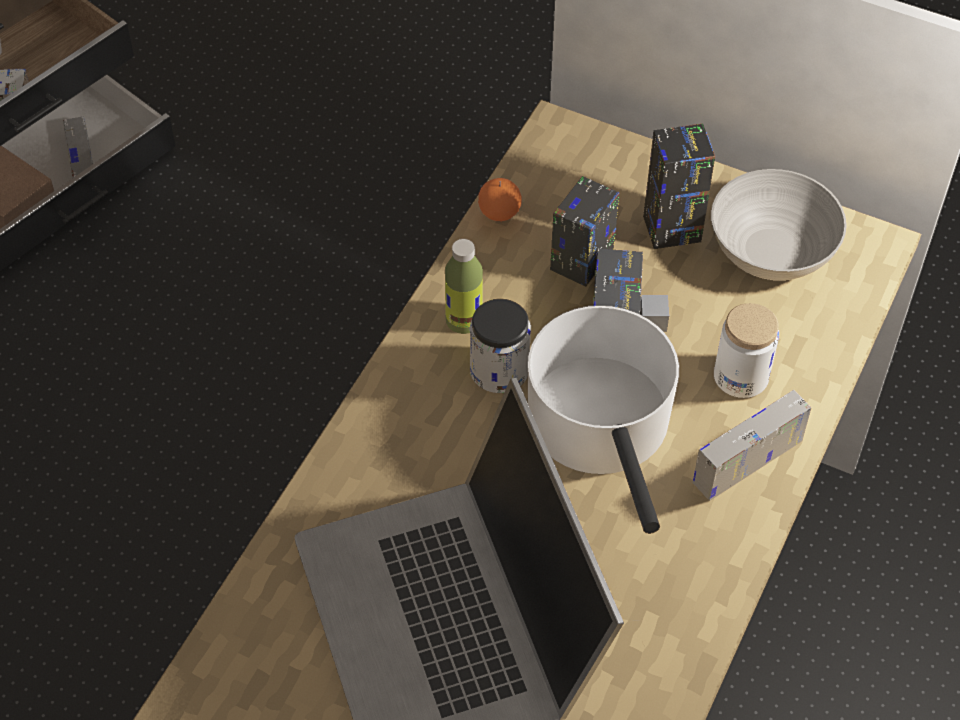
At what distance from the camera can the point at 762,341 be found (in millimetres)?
2309

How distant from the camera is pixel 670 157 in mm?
2422

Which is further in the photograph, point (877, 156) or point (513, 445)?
point (877, 156)

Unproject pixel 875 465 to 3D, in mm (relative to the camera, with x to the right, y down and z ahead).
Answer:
(738, 197, 3237)

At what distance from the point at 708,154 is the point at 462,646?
30.46 inches

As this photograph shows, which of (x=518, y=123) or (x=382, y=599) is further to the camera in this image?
(x=518, y=123)

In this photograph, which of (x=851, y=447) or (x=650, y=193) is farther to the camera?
(x=851, y=447)

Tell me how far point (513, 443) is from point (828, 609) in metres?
1.116

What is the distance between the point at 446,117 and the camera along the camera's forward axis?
376.2cm

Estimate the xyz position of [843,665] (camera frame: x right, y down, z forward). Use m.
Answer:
(0.627, 0.527, 2.995)

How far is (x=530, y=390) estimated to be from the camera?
2305 millimetres

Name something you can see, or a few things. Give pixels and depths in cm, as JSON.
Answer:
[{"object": "laptop", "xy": [466, 591], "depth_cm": 221.4}, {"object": "jar", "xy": [746, 350], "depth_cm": 232.1}]

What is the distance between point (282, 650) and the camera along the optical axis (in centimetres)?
217.9

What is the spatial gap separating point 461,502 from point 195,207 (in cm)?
151.8

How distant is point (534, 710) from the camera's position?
2.119m

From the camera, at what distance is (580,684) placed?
2053mm

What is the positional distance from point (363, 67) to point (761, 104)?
1.427 metres

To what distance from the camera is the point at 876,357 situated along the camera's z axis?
2.944m
